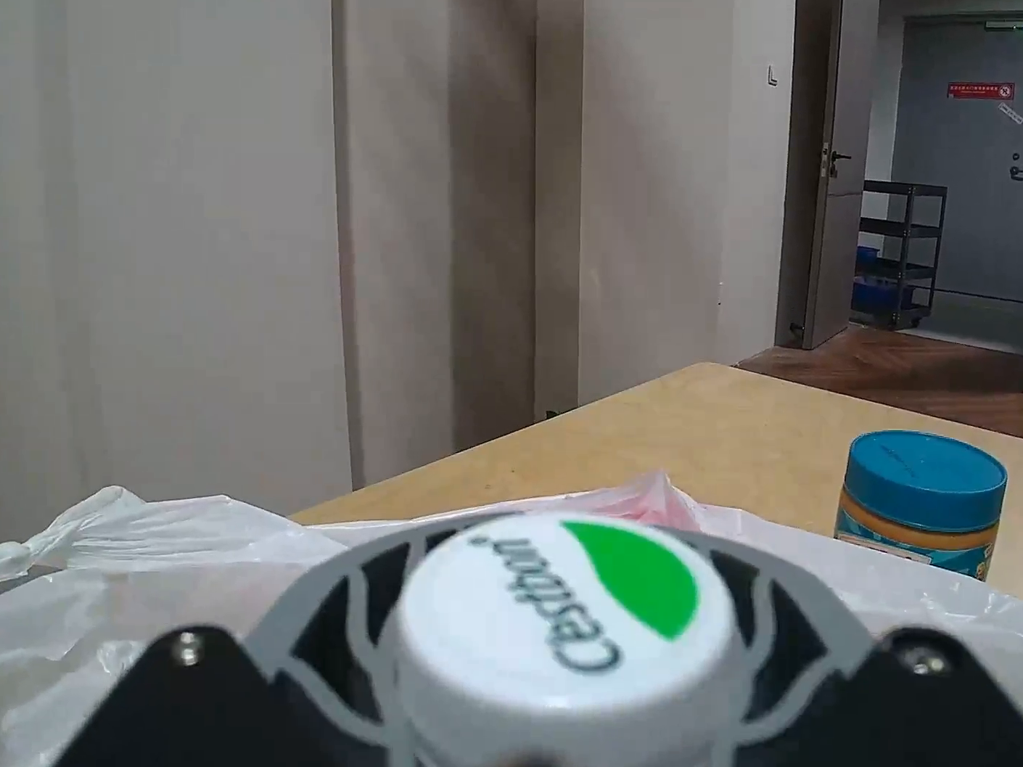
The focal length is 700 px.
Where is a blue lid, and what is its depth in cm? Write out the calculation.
Pixel: (914, 479)
Edges: (847, 468), (1003, 494)
Apparent size = √((1003 - 847)² + (494 - 468)²) = 158 px
Actual size ≈ 7.1 cm
Distance = focal length · actual size / apparent size = 700 · 7.1 / 158 = 31.5 cm
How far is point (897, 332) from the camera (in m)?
4.350
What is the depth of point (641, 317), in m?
2.367
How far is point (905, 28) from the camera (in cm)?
564.0
